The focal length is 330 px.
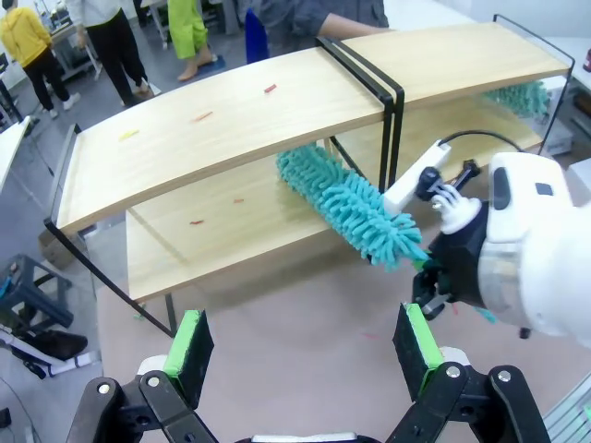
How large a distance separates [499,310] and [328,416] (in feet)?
1.225

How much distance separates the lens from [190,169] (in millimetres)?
334

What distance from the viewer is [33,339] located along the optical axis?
1365 millimetres

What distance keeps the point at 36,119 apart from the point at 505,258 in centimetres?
468.0

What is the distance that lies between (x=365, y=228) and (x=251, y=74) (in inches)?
10.35

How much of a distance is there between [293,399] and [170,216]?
367 millimetres

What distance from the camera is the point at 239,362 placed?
0.542 m

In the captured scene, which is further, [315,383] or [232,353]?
[232,353]

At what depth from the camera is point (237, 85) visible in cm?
42.1

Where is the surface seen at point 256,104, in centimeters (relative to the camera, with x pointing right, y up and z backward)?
(-4.7, 14.7, -38.5)

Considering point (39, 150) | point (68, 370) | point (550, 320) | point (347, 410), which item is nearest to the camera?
point (550, 320)

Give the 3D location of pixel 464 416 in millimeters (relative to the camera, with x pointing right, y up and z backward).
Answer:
(53, -60, -84)

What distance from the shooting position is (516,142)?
0.538m

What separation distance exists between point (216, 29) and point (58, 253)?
2842 mm

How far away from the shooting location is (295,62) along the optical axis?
0.441 meters

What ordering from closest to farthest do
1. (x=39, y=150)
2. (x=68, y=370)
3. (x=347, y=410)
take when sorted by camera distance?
1. (x=347, y=410)
2. (x=68, y=370)
3. (x=39, y=150)

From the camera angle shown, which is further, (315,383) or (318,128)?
(315,383)

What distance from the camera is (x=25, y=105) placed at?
3535mm

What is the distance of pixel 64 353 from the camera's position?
4.598 ft

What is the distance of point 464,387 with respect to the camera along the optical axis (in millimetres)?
83

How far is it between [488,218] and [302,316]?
0.419 meters

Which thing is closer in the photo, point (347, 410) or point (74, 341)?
point (347, 410)

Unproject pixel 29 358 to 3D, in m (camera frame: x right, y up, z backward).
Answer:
(-1.445, -0.717, -1.297)
